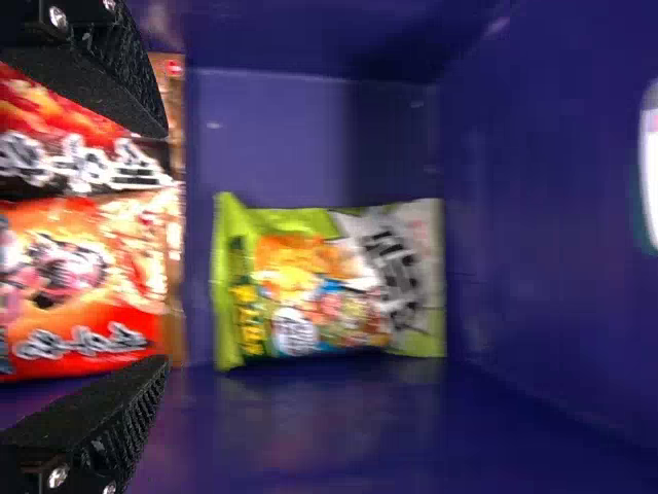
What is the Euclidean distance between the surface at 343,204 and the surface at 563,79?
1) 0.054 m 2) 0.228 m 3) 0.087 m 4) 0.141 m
2
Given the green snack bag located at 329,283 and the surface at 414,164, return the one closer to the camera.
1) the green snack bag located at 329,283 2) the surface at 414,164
1
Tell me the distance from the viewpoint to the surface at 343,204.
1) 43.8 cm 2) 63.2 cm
1
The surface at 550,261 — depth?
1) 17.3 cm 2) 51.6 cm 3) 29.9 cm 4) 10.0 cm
3
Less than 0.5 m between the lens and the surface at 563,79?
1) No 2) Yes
2
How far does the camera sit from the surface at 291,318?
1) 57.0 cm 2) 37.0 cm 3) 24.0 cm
2
